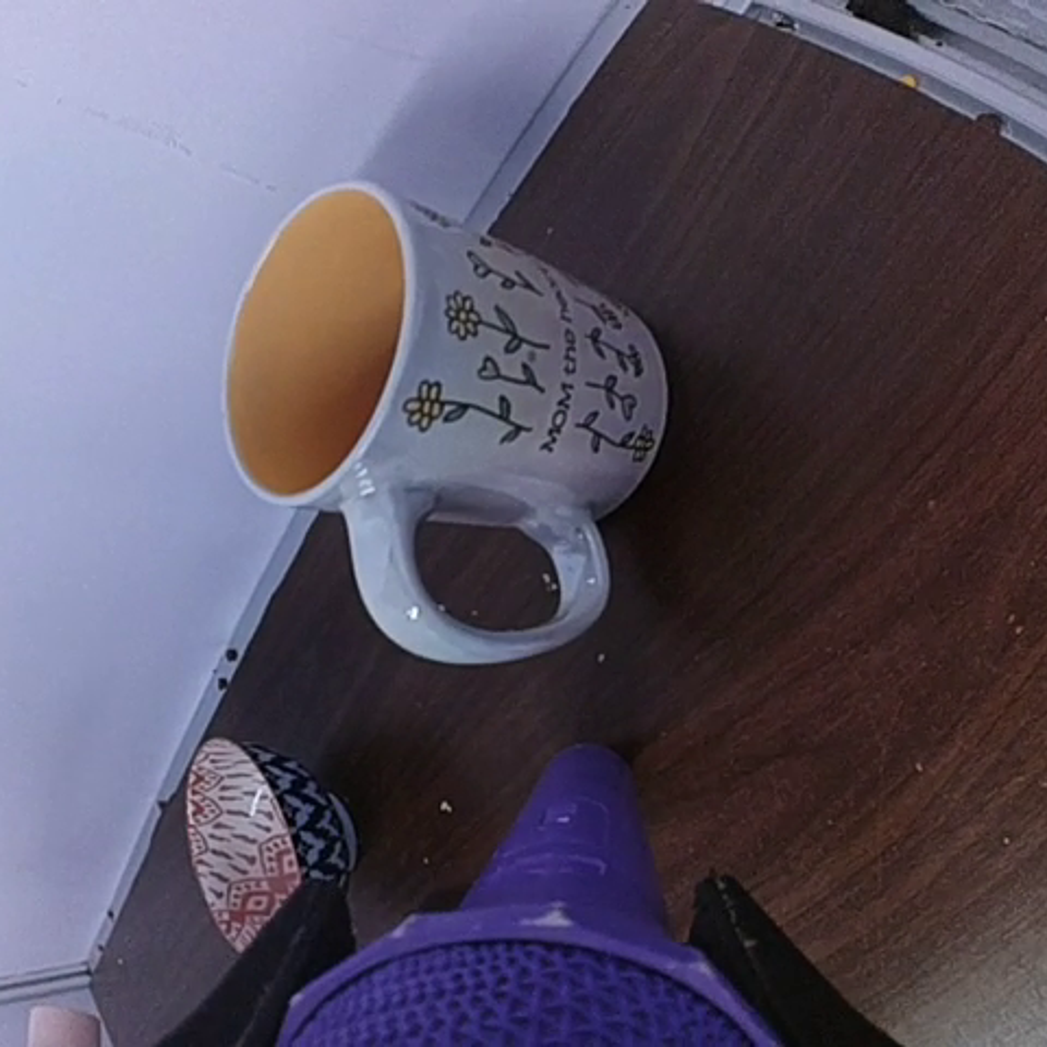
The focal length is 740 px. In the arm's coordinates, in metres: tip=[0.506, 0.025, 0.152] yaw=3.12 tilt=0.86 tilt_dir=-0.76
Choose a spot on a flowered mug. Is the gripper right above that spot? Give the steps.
Flowered mug: pixel (454, 393)
Where the gripper would land: (519, 914)
Error right in the image ~ -0.053 m
Error up in the image ~ 0.092 m
Image right, in the arm's axes = (cos(yaw), sin(yaw)) = (cos(3.12), sin(3.12)) = (-1.000, 0.022)
Image up, in the arm's axes = (-sin(yaw), cos(yaw)) = (-0.022, -1.000)
Move = error right * image right + error up * image up = -0.053 * (-1.000, 0.022) + 0.092 * (-0.022, -1.000) = (0.051, -0.093) m
New position = tip + move = (0.506, 0.025) + (0.051, -0.093) = (0.557, -0.068) m
Length of the move = sqrt(0.051**2 + (-0.093)**2) = 0.106 m
Lined up (within 0.02 m)? 0.106 >= 0.02, so no
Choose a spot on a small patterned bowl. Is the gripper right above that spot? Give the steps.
Small patterned bowl: pixel (262, 840)
Where the gripper would land: (519, 914)
Error right in the image ~ -0.289 m
Error up in the image ~ -0.084 m, ignoring height (the point only appears above the landing spot because of the viewpoint)
Image right, in the arm's axes = (cos(yaw), sin(yaw)) = (cos(3.12), sin(3.12)) = (-1.000, 0.022)
Image up, in the arm's axes = (-sin(yaw), cos(yaw)) = (-0.022, -1.000)
Move = error right * image right + error up * image up = -0.289 * (-1.000, 0.022) + (-0.084) * (-0.022, -1.000) = (0.291, 0.078) m
New position = tip + move = (0.506, 0.025) + (0.291, 0.078) = (0.797, 0.103) m
Length of the move = sqrt(0.291**2 + 0.078**2) = 0.301 m
Lined up (within 0.02 m)? 0.301 >= 0.02, so no
